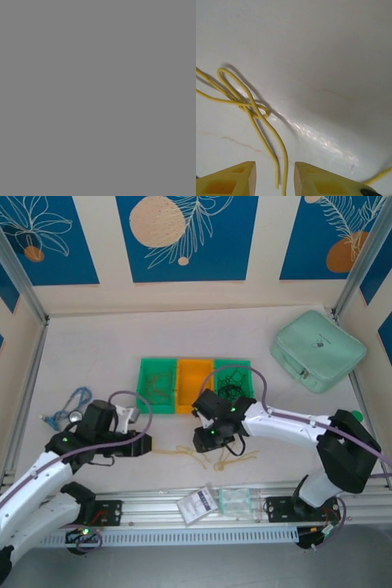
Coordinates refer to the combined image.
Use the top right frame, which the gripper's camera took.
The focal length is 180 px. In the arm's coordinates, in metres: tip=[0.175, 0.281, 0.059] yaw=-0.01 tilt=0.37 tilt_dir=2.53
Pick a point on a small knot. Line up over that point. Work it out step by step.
Small knot: pixel (254, 109)
Going straight down, the gripper lands at: (293, 134)
Error right in the picture ≈ -0.032 m
Error up in the picture ≈ 0.018 m
Picture right, in the arm's axes = (cos(yaw), sin(yaw)) = (cos(-0.01), sin(-0.01)) = (1.000, -0.010)
Picture up, in the arm's axes = (-sin(yaw), cos(yaw)) = (0.010, 1.000)
Move = error right × picture right + error up × picture up = -0.032 × (1.000, -0.010) + 0.018 × (0.010, 1.000) = (-0.032, 0.018) m
Goal = tip + move = (0.175, 0.281) + (-0.032, 0.018) = (0.143, 0.299) m
Length of the move = √((-0.032)² + 0.018²) = 0.037 m
Lined up already (within 0.02 m)? 0.037 ≥ 0.02, so no
